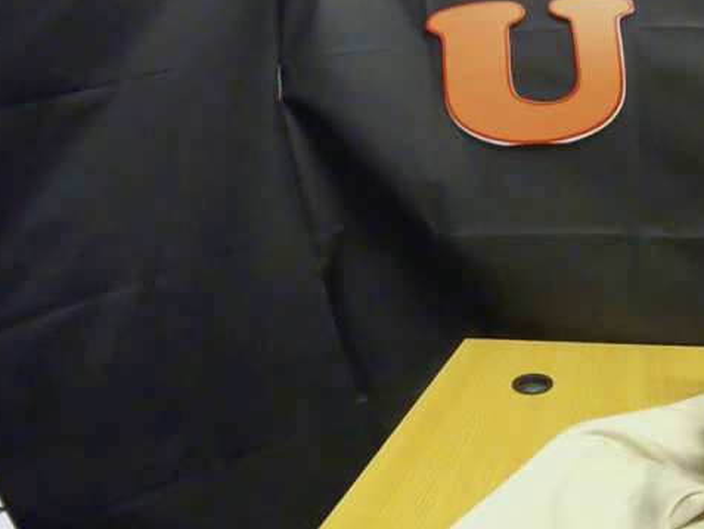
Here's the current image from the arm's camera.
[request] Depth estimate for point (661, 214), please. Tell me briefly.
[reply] The distance from the camera to point (661, 214) is 54.6 cm.
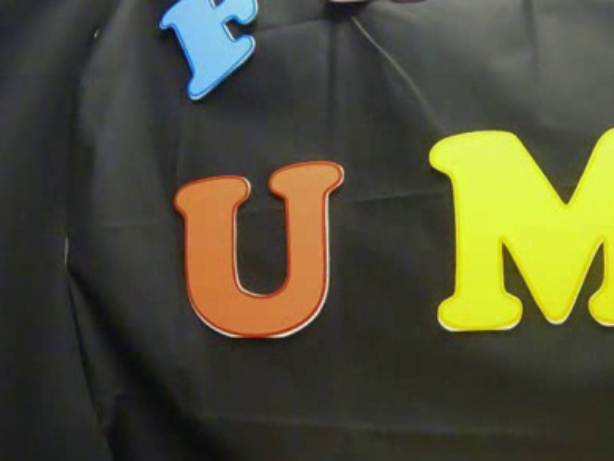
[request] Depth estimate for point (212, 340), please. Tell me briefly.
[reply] The distance from the camera to point (212, 340) is 82.1 cm.
